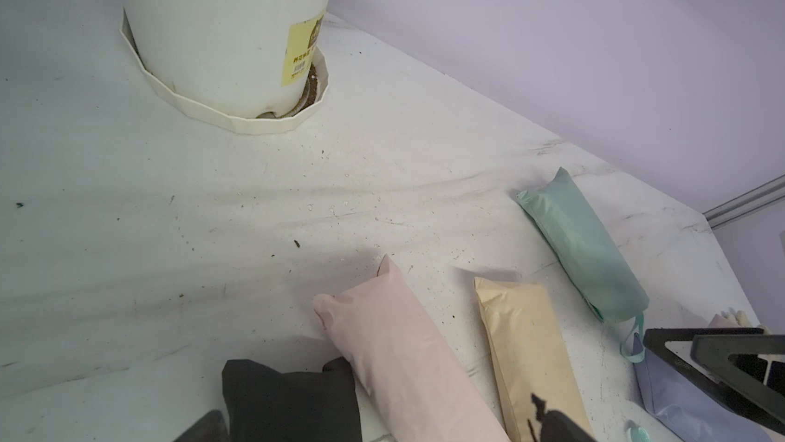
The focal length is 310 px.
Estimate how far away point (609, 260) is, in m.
0.351
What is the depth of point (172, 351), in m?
0.183
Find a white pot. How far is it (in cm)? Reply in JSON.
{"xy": [224, 33], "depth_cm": 19.7}
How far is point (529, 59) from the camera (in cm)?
45.9
